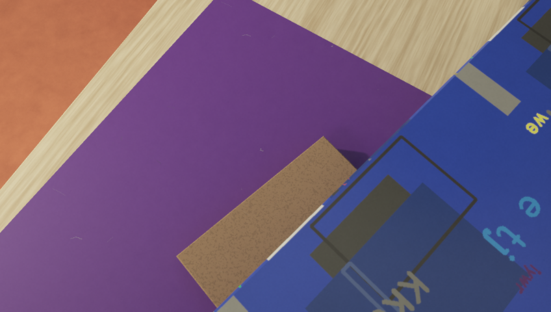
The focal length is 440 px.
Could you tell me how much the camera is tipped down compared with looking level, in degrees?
67
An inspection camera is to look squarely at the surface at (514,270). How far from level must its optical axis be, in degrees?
90
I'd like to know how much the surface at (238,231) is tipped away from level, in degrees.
0
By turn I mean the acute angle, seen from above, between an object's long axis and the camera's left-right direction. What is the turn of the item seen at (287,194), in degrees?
42
